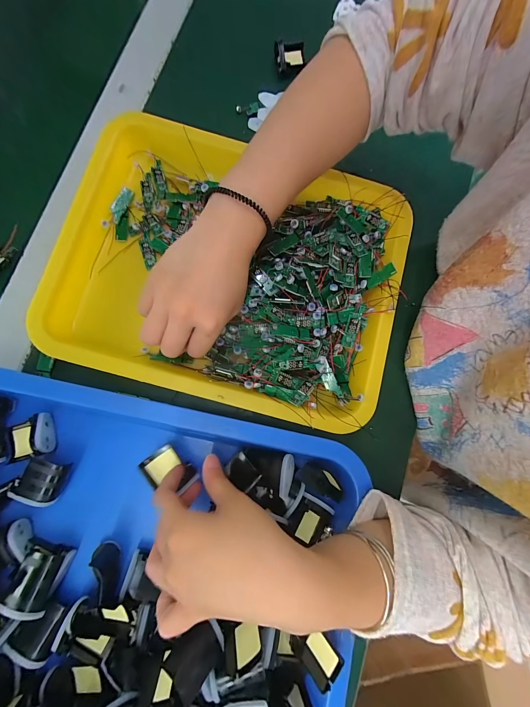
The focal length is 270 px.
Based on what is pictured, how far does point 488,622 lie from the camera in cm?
19.2

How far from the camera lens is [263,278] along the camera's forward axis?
0.884 feet

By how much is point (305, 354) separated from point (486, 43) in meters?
0.232

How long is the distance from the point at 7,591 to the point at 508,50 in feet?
1.693

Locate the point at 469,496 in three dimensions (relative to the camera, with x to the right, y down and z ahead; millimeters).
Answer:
(188, 132, 253)

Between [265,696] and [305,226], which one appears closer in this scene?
[265,696]

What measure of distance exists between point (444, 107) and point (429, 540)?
315mm

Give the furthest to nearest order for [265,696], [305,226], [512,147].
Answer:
[305,226], [265,696], [512,147]

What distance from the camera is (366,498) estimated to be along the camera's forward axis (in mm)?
234

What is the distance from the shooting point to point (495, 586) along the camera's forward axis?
19.6 centimetres

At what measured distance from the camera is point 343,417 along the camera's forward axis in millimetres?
256

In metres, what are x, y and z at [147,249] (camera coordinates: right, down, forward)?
(-0.124, -0.110, 0.290)

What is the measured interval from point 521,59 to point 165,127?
28.6cm

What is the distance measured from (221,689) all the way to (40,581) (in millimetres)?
162

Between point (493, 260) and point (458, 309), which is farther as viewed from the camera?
point (458, 309)

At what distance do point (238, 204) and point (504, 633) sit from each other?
353 millimetres

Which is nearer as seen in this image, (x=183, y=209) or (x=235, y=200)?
(x=235, y=200)

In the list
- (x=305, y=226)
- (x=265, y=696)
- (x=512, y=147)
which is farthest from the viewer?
(x=305, y=226)

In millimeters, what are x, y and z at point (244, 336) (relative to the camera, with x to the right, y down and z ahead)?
(-21, -18, 277)

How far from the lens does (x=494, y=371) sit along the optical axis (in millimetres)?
206

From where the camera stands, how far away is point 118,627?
227 millimetres

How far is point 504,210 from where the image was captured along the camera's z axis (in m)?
0.219

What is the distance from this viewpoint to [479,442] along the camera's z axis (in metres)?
0.223
